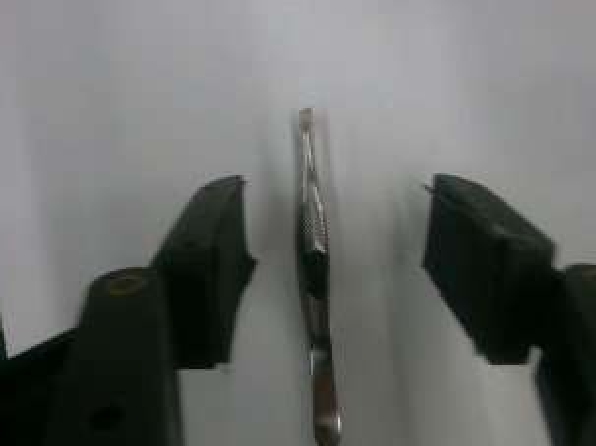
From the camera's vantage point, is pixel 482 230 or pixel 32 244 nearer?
pixel 482 230

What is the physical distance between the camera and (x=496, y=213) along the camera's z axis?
7.9 cm

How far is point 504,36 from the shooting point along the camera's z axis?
112mm

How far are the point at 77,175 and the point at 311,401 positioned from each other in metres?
0.088

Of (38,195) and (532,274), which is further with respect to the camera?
(38,195)

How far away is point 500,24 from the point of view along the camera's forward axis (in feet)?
0.369

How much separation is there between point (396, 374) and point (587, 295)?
56 millimetres

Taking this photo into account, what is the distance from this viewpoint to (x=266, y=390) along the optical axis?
0.367 ft

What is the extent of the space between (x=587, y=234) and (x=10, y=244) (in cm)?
15.4

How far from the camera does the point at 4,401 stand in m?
0.063

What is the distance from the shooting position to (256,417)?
11.2 centimetres

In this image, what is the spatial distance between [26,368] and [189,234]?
3.2 cm

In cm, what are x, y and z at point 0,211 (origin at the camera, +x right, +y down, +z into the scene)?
(-8.2, -0.3, 11.8)

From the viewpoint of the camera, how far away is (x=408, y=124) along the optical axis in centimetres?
11.3

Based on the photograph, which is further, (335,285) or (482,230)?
(335,285)

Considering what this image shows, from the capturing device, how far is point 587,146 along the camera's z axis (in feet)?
0.361

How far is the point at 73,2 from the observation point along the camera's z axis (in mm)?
120

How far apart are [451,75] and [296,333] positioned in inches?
3.15

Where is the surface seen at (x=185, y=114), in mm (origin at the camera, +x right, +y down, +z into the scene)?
(-30, -29, 116)

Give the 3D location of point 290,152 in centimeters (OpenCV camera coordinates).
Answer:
(-0.2, -1.9, 11.4)

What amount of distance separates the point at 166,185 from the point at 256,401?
0.204 ft
